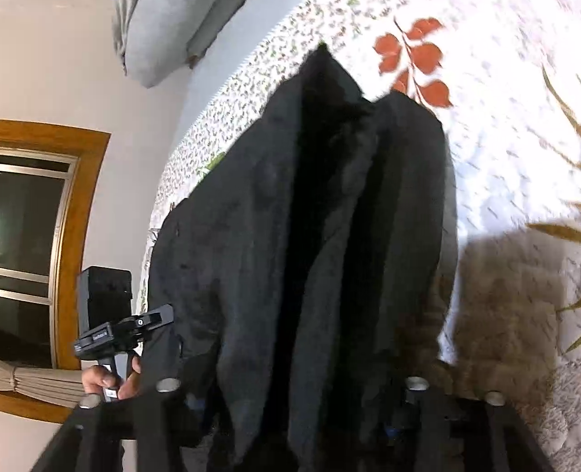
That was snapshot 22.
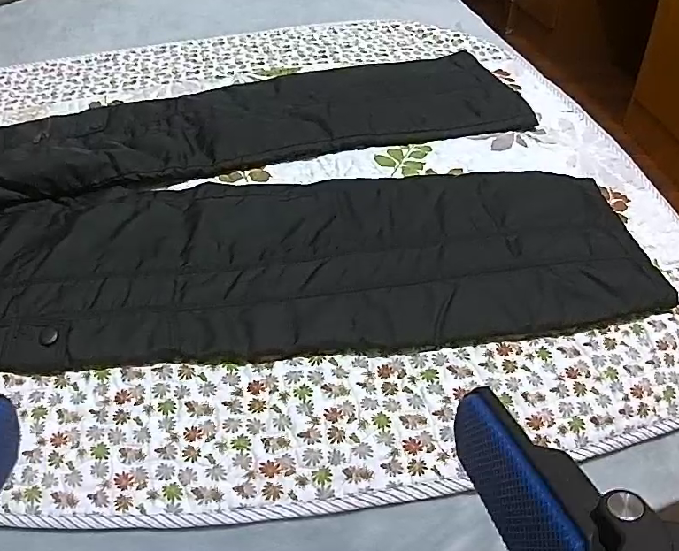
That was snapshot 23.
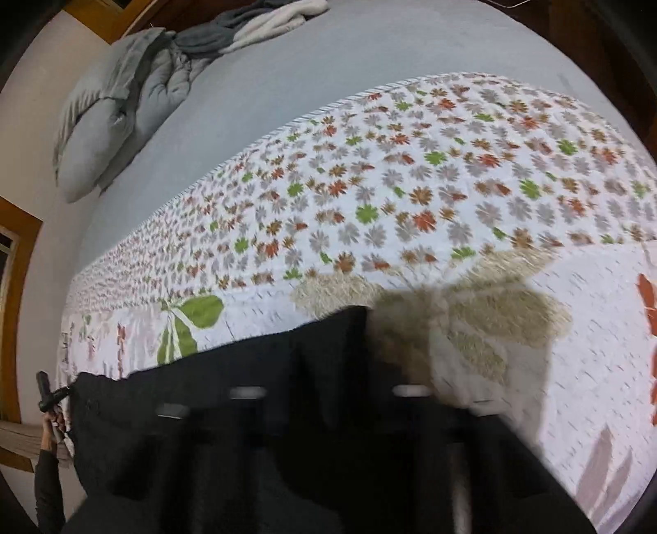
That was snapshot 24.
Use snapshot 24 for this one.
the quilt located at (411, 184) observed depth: 14.2 centimeters
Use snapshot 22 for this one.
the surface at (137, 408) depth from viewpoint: 6.0 centimeters
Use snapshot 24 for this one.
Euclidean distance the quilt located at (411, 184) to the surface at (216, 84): 63.4 centimeters
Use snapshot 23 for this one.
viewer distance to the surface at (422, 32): 88.3 centimeters
